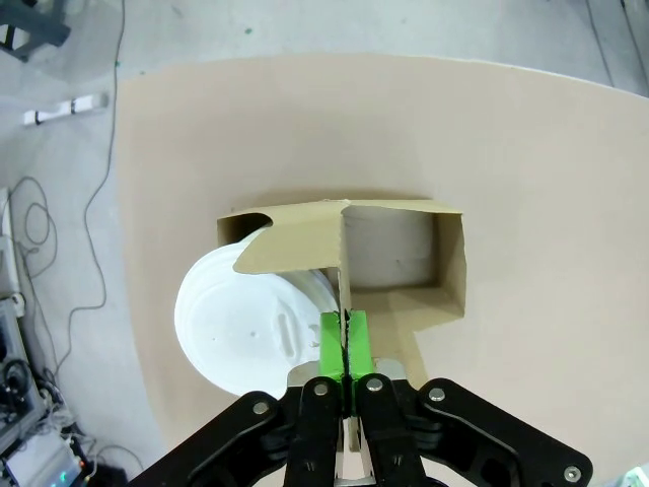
From the camera's point of view, how much farther is the spot at pixel (x=94, y=191) than the spot at pixel (x=332, y=115), in metres? Round it. 0.9
From the camera's point of view, how much farther is the spot at pixel (x=77, y=369) than the spot at pixel (x=527, y=138), in metres? Round it. 1.1
From the camera's point of view, how much farther is the spot at pixel (x=81, y=412) than the spot at pixel (x=610, y=131), in metres? Round it. 1.1
How far into the scene is the spot at pixel (x=71, y=220), counting from the camera, in metres? Round it. 1.3
What is the Euclidean distance between the spot at pixel (x=332, y=115) and the spot at pixel (x=94, y=191), in metres? Round it. 1.3
